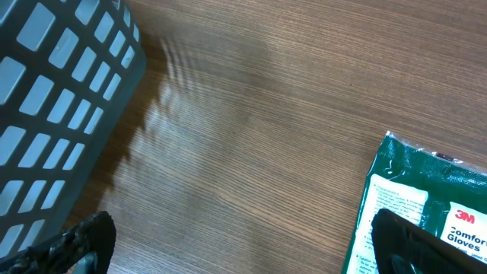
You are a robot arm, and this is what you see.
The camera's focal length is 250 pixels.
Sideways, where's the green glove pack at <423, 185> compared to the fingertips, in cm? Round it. Right 17 centimetres.
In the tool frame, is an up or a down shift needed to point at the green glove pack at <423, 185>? Down.
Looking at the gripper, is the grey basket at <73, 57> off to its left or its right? Left.
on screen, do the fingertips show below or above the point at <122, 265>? Above.
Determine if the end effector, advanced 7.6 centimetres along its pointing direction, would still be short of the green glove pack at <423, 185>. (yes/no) Yes.
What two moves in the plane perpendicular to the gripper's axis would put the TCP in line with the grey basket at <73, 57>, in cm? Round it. Left 13 centimetres / up 5 centimetres.
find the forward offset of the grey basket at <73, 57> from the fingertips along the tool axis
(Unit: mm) 118 millimetres.
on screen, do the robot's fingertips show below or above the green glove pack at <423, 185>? Below.
